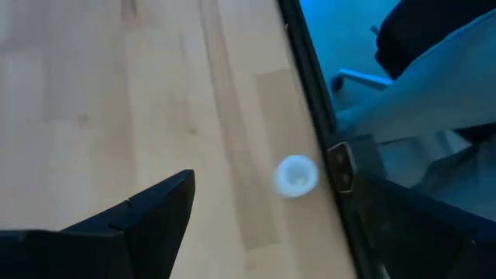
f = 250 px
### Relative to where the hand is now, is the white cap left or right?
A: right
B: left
A: right

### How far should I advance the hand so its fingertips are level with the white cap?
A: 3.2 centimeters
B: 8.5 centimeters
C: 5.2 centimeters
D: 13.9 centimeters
B: 8.5 centimeters

